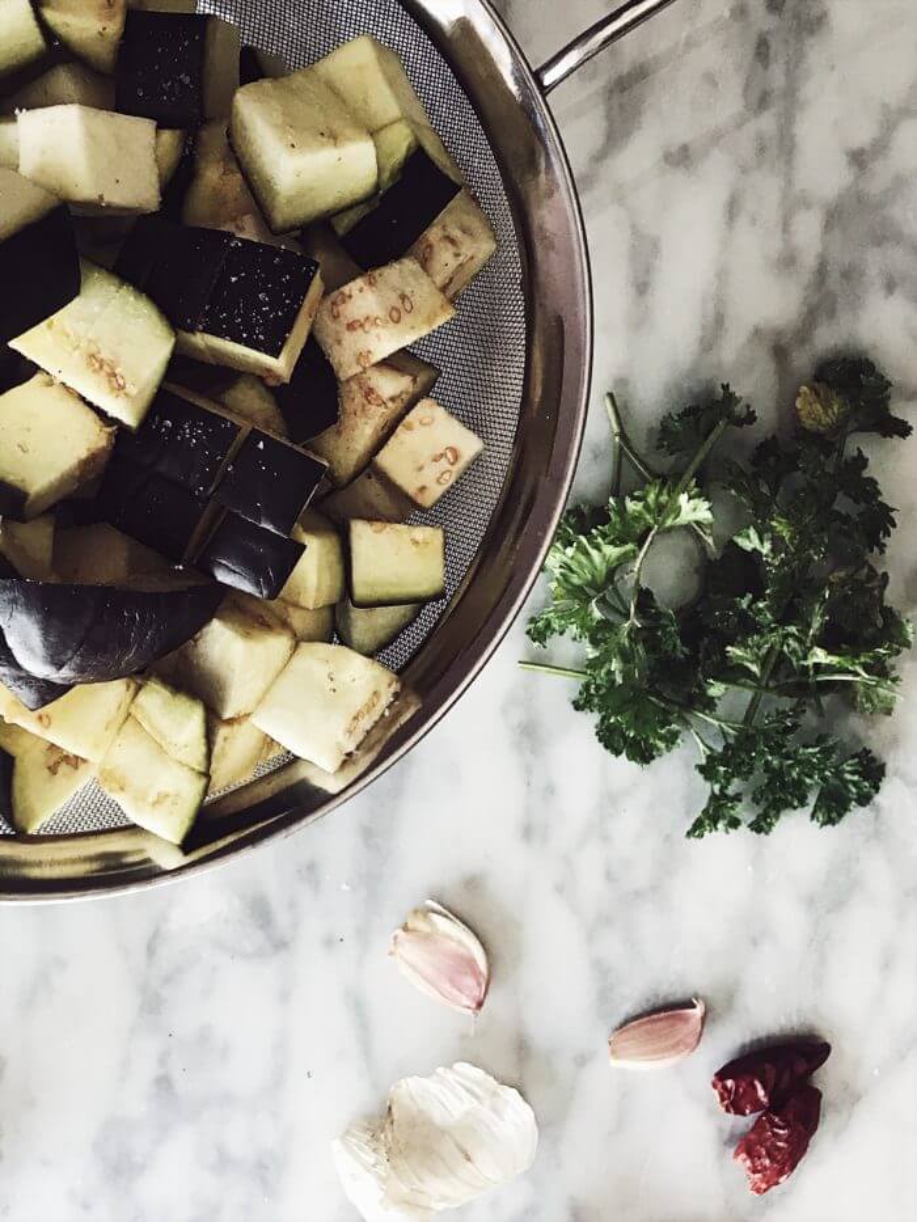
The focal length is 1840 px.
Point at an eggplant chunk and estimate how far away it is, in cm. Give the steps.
Location: (105, 346)
Edges: (60, 309), (156, 390)
Size in pixels = √((156 - 60)² + (390 - 309)²) = 126 px
Physical size ≈ 2.5 cm
Depth = focal length · physical size / size in pixels = 1840 · 2.5 / 126 = 36.5 cm
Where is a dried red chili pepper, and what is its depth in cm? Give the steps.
Location: (767, 1075)
Edges: (718, 1098), (829, 1045)
Size in pixels = √((829 - 718)² + (1098 - 1045)²) = 123 px
Physical size ≈ 3.0 cm
Depth = focal length · physical size / size in pixels = 1840 · 3.0 / 123 = 44.9 cm
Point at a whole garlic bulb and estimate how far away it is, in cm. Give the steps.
Location: (436, 1146)
Edges: (345, 1185), (528, 1107)
Size in pixels = √((528 - 345)² + (1185 - 1107)²) = 199 px
Physical size ≈ 5.0 cm
Depth = focal length · physical size / size in pixels = 1840 · 5.0 / 199 = 46.2 cm
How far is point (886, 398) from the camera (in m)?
0.437
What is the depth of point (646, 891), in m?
0.460
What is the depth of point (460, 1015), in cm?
46.4
